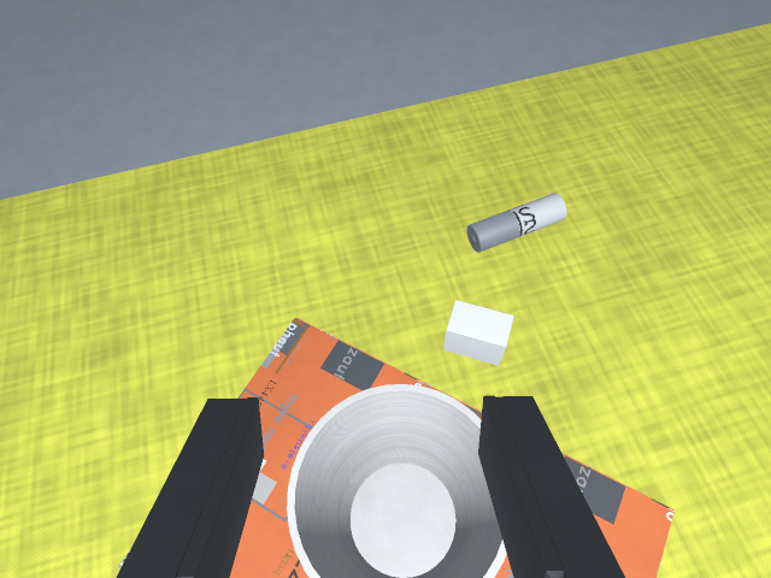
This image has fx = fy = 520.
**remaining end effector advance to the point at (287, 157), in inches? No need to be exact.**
About 14in

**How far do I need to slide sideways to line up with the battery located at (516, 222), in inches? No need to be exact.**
4in to the right

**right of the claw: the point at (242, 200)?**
No

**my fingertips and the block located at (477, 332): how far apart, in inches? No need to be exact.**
About 8in

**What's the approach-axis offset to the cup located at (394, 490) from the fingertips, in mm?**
About 130mm

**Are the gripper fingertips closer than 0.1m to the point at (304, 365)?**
No

